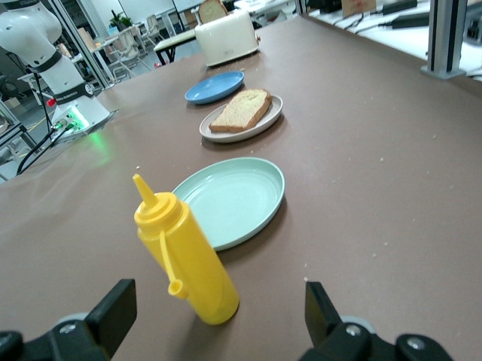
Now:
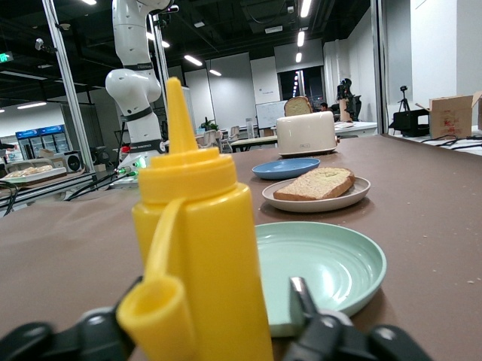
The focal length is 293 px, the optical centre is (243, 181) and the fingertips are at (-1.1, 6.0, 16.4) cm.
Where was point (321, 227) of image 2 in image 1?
[247, 160]
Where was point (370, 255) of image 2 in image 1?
[278, 178]
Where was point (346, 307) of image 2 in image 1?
[264, 221]
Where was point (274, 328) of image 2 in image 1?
[219, 247]
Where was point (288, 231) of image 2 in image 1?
[223, 168]
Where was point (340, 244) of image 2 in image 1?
[260, 171]
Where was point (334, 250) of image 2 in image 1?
[257, 176]
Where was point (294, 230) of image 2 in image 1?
[228, 167]
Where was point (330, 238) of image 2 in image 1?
[253, 167]
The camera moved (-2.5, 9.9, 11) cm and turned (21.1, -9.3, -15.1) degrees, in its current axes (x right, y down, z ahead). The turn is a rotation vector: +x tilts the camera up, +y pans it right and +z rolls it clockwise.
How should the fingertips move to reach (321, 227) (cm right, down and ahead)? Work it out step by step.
In image 1: (247, 160)
Lens distortion: small
With the camera's turn undone = (247, 160) rotated by (-21.1, 9.3, 15.1) degrees = (287, 279)
Disparity in y = 279 - 227 = 52 px
Pixels from centre = 279 - 181 = 98 px
Depth = (focal length · move down - pixels from centre · move ahead) / disparity = (293 · 9.9 - 98 · 11) / 52 = (2900.7 - 1078) / 52 = 1822.7 / 52 = 35.1 cm
Right of the camera ≈ 9.5 cm
Down from the camera ≈ 5.5 cm
From the fingertips = (right, down, depth) - fingertips = (9.5, 5.5, 35.1) - (-1.1, 6.0, 16.4) = (10.6, -0.5, 18.7) cm
Between the fingers? no
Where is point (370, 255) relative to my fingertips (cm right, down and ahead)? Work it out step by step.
In image 1: (278, 178)
Lens distortion: small
With the camera's turn undone = (278, 178) rotated by (-21.1, 9.3, 15.1) degrees = (316, 309)
Disparity in x = 316 - 370 = -54 px
Pixels from centre = 316 - 243 = 73 px
Depth = (focal length · move right - pixels from centre · move ahead) / disparity = (293 · (-2.5) - 73 · 11) / (-54) = (-732.5 - 803) / (-54) = -1535.5 / (-54) = 28.4 cm
Right of the camera ≈ 12.6 cm
Down from the camera ≈ 7.2 cm
From the fingertips = (right, down, depth) - fingertips = (12.6, 7.2, 28.4) - (-1.1, 6.0, 16.4) = (13.7, 1.2, 12.0) cm
Between the fingers? no
